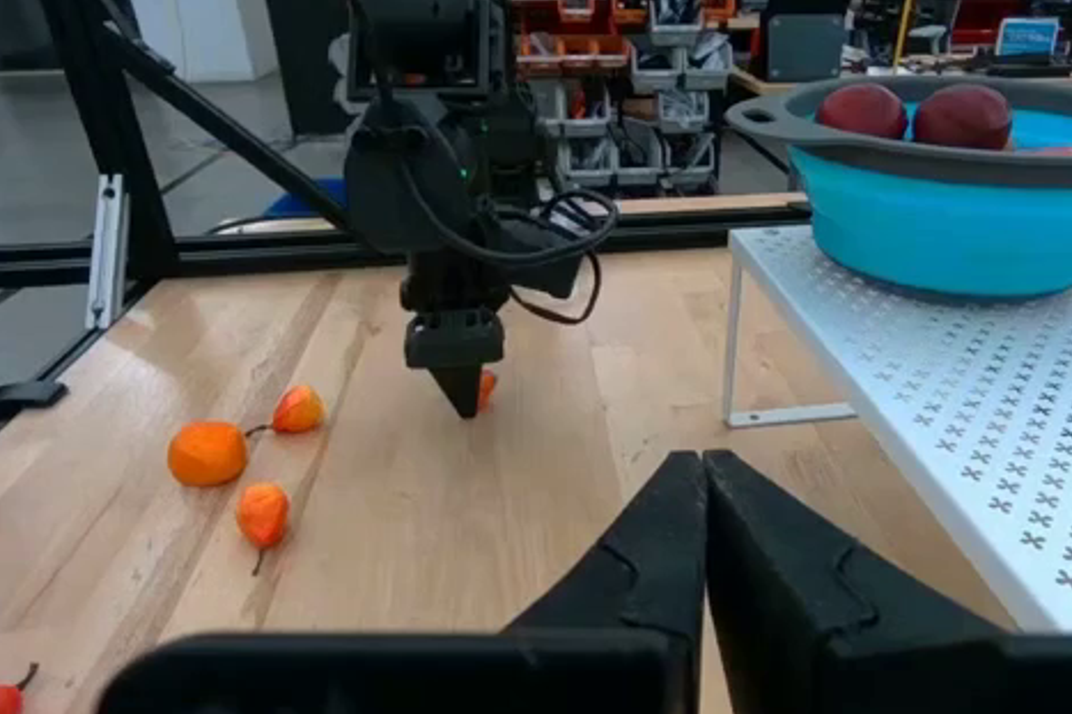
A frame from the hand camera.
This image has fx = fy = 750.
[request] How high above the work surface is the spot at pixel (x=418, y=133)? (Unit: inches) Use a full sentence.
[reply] The spot at pixel (x=418, y=133) is 8.3 inches above the work surface.
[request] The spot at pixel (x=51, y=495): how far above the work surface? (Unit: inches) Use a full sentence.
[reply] Measured up from the work surface, the spot at pixel (x=51, y=495) is at 0.0 inches.
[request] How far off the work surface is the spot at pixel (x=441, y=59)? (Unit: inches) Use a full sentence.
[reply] Relative to the work surface, the height of the spot at pixel (x=441, y=59) is 9.3 inches.
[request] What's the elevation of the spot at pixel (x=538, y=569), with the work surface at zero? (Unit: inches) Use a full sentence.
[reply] Relative to the work surface, the height of the spot at pixel (x=538, y=569) is 0.0 inches.
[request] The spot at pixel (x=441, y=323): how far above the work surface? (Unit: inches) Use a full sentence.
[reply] Relative to the work surface, the height of the spot at pixel (x=441, y=323) is 3.7 inches.
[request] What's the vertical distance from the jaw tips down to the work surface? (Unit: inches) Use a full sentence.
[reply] To bring its tips level with the work surface, the hand must descend 8.9 inches.
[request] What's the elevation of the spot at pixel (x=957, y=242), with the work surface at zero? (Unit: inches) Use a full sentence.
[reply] The spot at pixel (x=957, y=242) is 7.0 inches above the work surface.
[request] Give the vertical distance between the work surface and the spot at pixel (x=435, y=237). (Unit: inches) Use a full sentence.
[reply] The spot at pixel (x=435, y=237) is 6.4 inches above the work surface.
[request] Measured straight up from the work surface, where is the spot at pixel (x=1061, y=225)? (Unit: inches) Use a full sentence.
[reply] Relative to the work surface, the height of the spot at pixel (x=1061, y=225) is 7.4 inches.
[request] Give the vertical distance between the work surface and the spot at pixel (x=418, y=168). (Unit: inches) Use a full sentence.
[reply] Relative to the work surface, the height of the spot at pixel (x=418, y=168) is 7.7 inches.
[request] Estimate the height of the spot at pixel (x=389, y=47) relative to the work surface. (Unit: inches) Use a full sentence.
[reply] The spot at pixel (x=389, y=47) is 9.6 inches above the work surface.
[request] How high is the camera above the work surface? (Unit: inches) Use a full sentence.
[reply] The camera is 11.7 inches above the work surface.
